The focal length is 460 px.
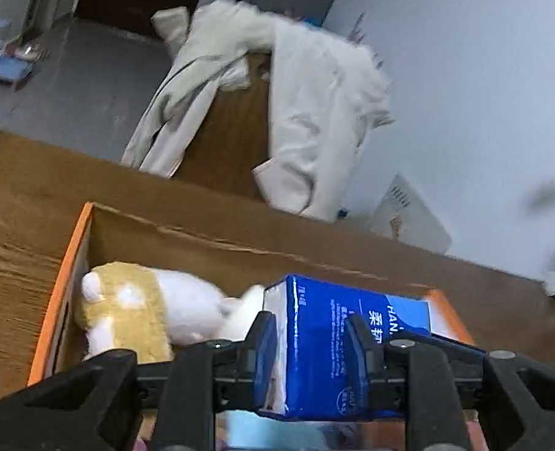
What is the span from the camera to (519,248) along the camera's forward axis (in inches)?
40.22

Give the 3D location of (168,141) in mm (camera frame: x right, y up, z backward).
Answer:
(-250, 190, -1020)

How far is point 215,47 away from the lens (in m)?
0.969

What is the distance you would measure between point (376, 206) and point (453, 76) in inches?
22.06

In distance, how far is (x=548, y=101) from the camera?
101.2 cm

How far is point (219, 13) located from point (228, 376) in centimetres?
101.6

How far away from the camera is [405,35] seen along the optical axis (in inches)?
70.71

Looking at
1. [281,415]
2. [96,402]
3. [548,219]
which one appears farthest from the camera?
[548,219]

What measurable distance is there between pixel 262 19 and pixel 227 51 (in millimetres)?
120

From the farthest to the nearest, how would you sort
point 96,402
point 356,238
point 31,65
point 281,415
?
1. point 31,65
2. point 356,238
3. point 281,415
4. point 96,402

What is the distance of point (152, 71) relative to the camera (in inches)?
135.06

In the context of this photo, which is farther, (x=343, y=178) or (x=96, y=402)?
(x=343, y=178)

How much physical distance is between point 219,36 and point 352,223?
1038 mm

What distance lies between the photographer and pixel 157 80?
3.296 m

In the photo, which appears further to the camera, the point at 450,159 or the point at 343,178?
the point at 450,159

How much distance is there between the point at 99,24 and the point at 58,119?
2.460 meters

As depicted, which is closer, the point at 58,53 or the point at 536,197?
the point at 536,197

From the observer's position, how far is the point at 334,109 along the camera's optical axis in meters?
1.058

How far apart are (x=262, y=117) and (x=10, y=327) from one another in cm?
85.5

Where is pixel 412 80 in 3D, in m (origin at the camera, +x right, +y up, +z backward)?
(0.520, 0.563, -1.667)

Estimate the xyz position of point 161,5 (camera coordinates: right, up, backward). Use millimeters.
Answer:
(-1177, 2155, -4082)

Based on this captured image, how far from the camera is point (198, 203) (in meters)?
0.538

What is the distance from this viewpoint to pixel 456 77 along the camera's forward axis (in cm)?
140.9
